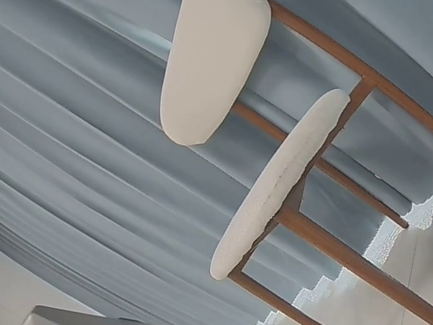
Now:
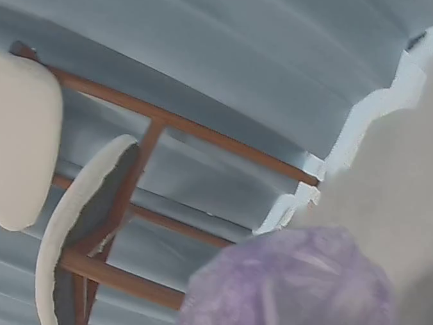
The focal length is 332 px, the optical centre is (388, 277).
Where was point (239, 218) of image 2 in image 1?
[403, 188]
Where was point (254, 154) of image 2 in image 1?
out of view
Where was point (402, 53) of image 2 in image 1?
out of view
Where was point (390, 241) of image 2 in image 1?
out of view
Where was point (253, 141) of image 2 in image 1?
out of view
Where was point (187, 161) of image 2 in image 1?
[374, 122]
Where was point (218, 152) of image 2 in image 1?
[415, 126]
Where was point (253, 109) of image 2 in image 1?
out of view
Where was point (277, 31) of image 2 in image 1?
out of view
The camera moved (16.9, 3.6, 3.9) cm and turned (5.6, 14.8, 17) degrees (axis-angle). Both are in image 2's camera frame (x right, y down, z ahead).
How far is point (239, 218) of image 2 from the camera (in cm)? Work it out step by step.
In image 1: (403, 188)
Lens distortion: too large to triangulate
Depth by eye ≈ 89.8 cm
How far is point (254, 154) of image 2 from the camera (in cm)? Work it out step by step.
In image 1: out of view, so can't triangulate
Depth by eye ≈ 68.4 cm
